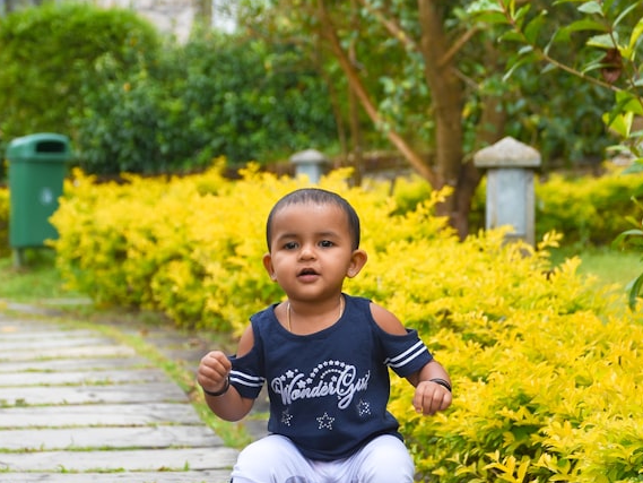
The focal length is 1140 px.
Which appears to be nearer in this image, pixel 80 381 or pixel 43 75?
pixel 80 381

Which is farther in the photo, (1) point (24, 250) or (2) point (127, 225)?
(1) point (24, 250)

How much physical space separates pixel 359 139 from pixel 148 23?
533 centimetres

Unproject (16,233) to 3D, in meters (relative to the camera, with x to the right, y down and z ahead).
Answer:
(-2.89, -0.07, 10.82)

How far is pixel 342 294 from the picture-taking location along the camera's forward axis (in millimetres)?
3028

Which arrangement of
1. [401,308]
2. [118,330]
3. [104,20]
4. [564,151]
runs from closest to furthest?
[401,308] → [118,330] → [564,151] → [104,20]

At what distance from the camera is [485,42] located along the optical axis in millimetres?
8053

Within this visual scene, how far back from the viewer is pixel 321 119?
13.0 metres

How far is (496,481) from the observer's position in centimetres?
309

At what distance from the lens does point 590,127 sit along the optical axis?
924cm

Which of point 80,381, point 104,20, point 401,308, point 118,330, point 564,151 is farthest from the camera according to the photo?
point 104,20

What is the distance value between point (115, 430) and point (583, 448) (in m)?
2.29

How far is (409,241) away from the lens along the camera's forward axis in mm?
6056

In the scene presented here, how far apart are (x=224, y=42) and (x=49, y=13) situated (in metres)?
2.02

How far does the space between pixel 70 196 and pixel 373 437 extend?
758 cm

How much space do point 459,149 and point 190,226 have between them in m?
2.08

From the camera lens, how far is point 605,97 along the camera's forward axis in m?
8.92

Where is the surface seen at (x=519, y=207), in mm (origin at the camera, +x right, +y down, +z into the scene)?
(1182, -202, 6842)

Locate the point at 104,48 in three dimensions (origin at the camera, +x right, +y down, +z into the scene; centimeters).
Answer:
(-252, -225, 1332)

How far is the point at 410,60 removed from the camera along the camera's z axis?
27.6 feet

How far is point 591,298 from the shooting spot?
168 inches

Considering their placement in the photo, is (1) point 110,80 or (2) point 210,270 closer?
(2) point 210,270

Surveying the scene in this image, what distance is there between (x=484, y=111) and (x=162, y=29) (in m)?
7.25
